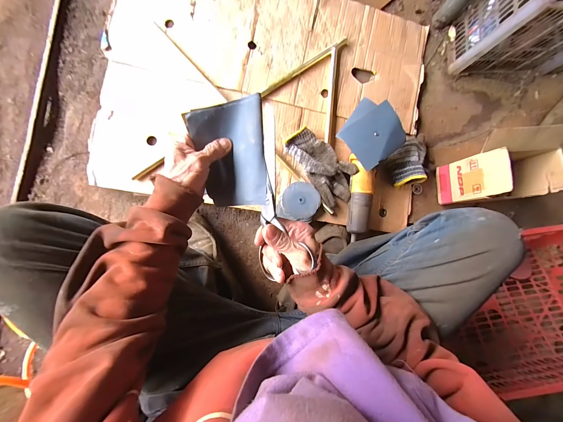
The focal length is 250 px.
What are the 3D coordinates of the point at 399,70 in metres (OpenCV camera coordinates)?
(0.326, -0.390, 0.690)

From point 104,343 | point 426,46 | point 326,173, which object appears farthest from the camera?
point 426,46

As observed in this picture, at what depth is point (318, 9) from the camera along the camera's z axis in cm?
66.8

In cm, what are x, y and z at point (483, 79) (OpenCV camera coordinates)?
(59.0, -38.3, 72.8)

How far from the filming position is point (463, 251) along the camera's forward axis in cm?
35.4

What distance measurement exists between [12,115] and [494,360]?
1.361 metres

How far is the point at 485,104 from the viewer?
2.356ft

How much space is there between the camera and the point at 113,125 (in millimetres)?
621

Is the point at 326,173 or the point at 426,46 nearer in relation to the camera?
the point at 326,173

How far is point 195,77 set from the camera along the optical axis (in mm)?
636

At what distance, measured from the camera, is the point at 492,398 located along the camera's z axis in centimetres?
24.8

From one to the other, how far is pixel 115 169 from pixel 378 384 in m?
0.699

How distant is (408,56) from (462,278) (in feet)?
2.076

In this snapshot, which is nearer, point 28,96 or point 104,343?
point 104,343

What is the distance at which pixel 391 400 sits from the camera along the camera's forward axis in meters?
0.176

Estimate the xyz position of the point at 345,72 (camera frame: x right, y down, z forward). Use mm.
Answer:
(172, -375, 673)

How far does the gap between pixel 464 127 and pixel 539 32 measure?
0.231m

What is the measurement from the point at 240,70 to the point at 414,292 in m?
0.639

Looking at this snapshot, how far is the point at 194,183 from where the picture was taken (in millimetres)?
338

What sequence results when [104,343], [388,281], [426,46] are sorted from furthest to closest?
[426,46], [388,281], [104,343]

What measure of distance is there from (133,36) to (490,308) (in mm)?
1161

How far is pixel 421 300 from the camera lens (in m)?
0.378

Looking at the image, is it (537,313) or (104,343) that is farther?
(537,313)
